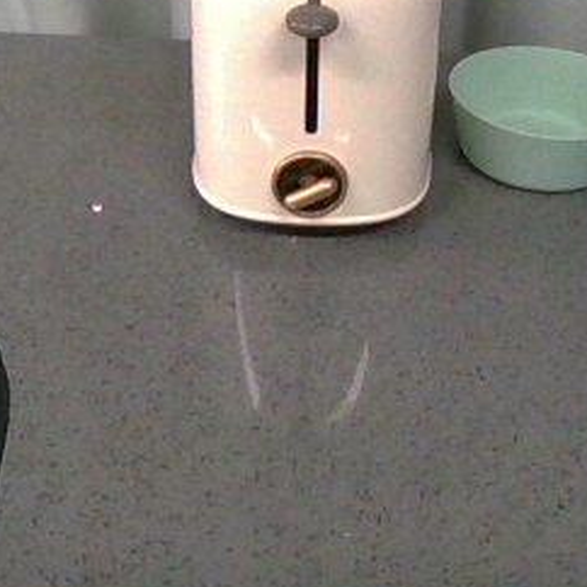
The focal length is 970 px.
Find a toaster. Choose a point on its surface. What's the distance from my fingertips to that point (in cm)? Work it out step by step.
Where the fingertips would meet: at (382, 375), depth ≈ 10.2 cm
Toaster: at (316, 10), depth ≈ 44.7 cm
Forward = object depth − fingertip depth = 44.7 − 10.2 = 34.5 cm
Right of the fingertips ≈ 0.0 cm
Down from the fingertips ≈ -9.5 cm
Total distance = √(forward² + right² + down²) = √(34.5² + 0.0² + (-9.5)²) = 35.8 cm
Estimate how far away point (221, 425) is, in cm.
42.1
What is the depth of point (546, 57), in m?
0.645
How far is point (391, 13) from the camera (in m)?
0.461
